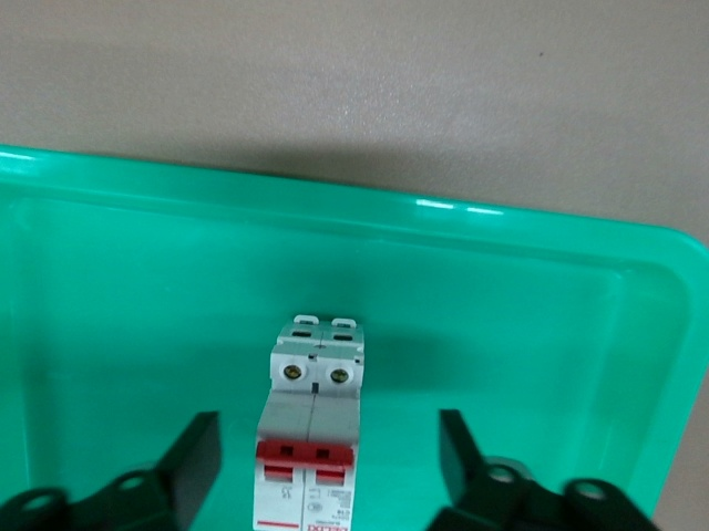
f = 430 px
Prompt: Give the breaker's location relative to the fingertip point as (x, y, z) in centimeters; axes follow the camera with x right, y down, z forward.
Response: -0.6, -0.4, -1.4

